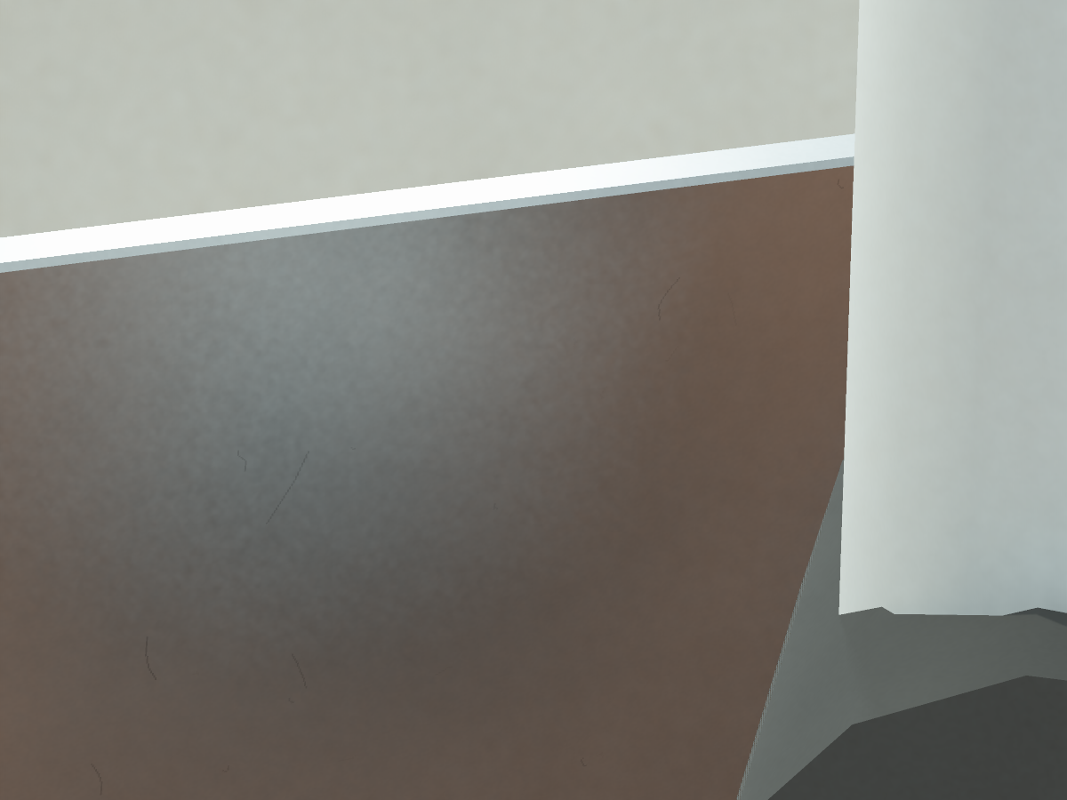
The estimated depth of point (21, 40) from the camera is 115.4 cm.
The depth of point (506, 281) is 52.3 cm.
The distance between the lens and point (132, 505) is 52.2 cm.
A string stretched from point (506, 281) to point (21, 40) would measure 66.0 cm.
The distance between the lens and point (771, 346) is 55.3 cm.
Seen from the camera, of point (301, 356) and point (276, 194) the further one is point (276, 194).
